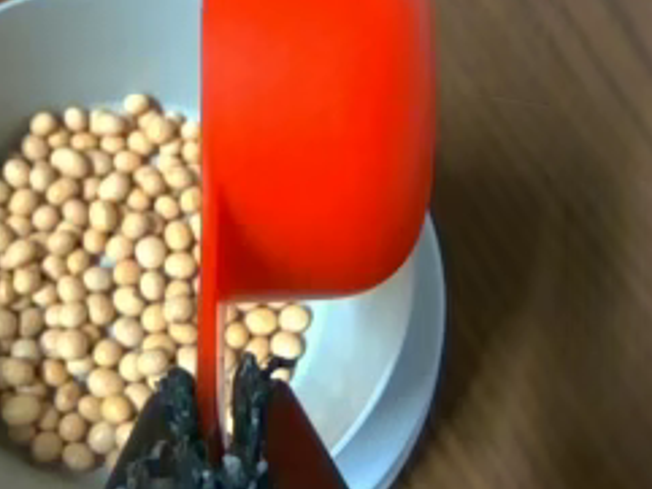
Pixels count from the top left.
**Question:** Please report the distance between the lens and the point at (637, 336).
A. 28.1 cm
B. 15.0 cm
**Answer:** A

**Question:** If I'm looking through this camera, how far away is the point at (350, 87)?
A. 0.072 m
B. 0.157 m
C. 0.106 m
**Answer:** C

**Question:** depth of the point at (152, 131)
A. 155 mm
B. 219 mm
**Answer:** B

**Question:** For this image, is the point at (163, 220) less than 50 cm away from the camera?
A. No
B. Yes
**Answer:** B

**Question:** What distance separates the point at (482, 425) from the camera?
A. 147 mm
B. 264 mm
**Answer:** B

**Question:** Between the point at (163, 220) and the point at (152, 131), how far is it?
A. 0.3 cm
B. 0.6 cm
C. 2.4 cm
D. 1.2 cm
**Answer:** C

